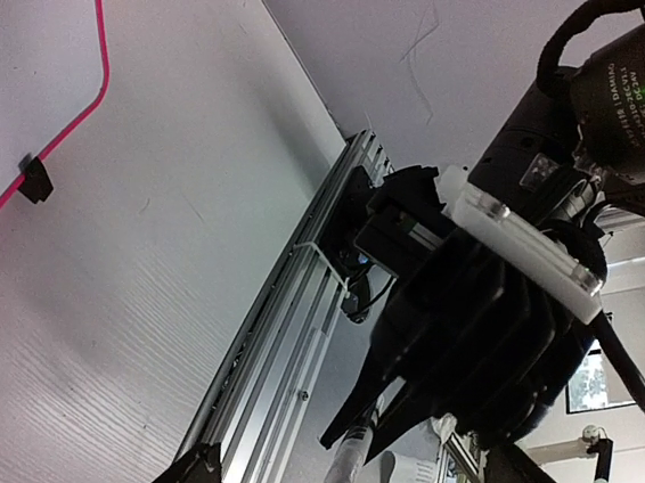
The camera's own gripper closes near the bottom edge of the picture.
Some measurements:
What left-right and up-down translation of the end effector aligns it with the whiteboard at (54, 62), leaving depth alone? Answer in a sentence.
The horizontal and vertical correction to target the whiteboard at (54, 62) is 7.9 in to the left and 5.3 in up.
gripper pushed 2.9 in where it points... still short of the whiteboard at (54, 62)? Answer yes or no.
yes
